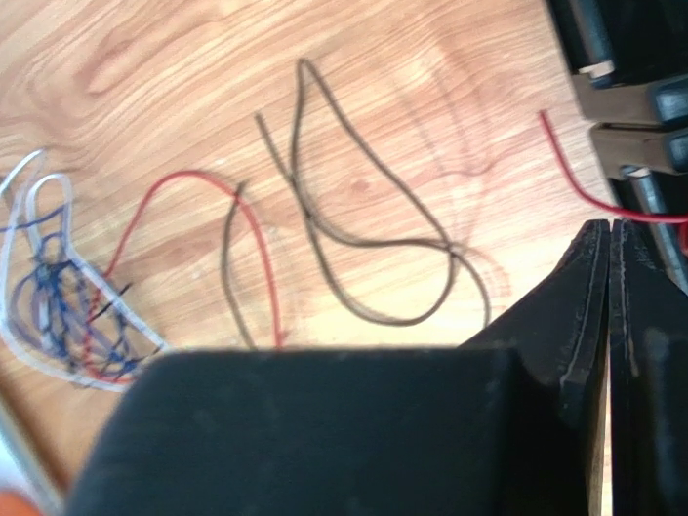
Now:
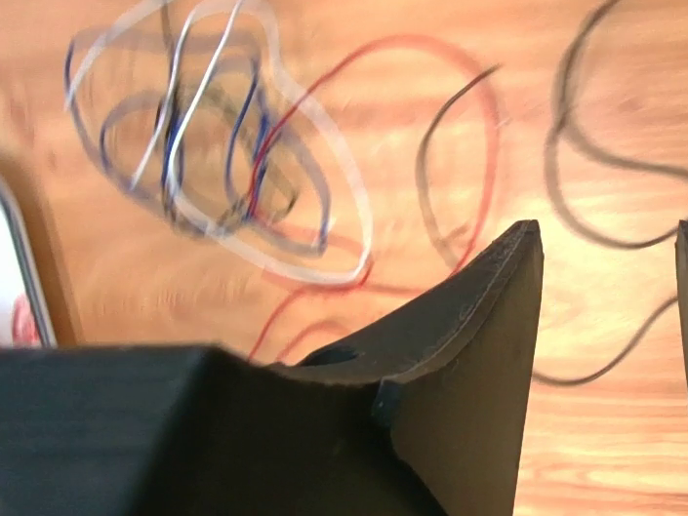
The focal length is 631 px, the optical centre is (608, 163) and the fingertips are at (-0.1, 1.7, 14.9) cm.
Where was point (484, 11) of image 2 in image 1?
[220, 130]
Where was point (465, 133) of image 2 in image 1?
[249, 246]
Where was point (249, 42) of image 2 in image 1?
[61, 213]
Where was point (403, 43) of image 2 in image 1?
[175, 177]
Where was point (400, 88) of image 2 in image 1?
[191, 218]
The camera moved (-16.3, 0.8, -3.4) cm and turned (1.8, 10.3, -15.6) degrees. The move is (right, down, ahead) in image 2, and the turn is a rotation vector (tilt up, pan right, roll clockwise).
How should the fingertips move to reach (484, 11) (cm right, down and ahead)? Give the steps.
In image 1: (220, 130)
Lens distortion: small
Without the rotation = (220, 130) rotated by (-1.8, -10.3, 15.6) degrees = (71, 13)
Shift in x = 71 - 484 = -413 px
Pixels from centre = 71 - 608 = -537 px
Depth = (focal length · move right - pixels from centre · move ahead) / shift = (631 · (-16.3) - (-537) · (-3.4)) / (-413) = (-10285.3 - 1825.8) / (-413) = -12111.1 / (-413) = 29.3 cm
Right of the camera = (x - centre x) · depth / focal length = (484 - 608) · 29.3 / 631 = -5.8 cm
Down from the camera = (y - centre y) · depth / focal length = (11 - 163) · 29.3 / 631 = -7.1 cm
From the fingertips = (right, down, depth) - fingertips = (-5.8, -7.1, 29.3) - (-0.1, 1.7, 14.9) = (-5.7, -8.8, 14.4) cm
Between the fingers? no
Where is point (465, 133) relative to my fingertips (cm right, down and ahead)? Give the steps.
In image 1: (249, 246)
Lens distortion: small
Without the rotation = (249, 246) rotated by (-1.8, -10.3, 15.6) degrees = (66, 148)
Shift in x = 66 - 465 = -399 px
Pixels from centre = 66 - 608 = -542 px
Depth = (focal length · move right - pixels from centre · move ahead) / shift = (631 · (-16.3) - (-542) · (-3.4)) / (-399) = (-10285.3 - 1842.8) / (-399) = -12128.1 / (-399) = 30.4 cm
Right of the camera = (x - centre x) · depth / focal length = (465 - 608) · 30.4 / 631 = -6.9 cm
Down from the camera = (y - centre y) · depth / focal length = (133 - 163) · 30.4 / 631 = -1.4 cm
From the fingertips = (right, down, depth) - fingertips = (-6.9, -1.4, 30.4) - (-0.1, 1.7, 14.9) = (-6.8, -3.1, 15.5) cm
Between the fingers? no
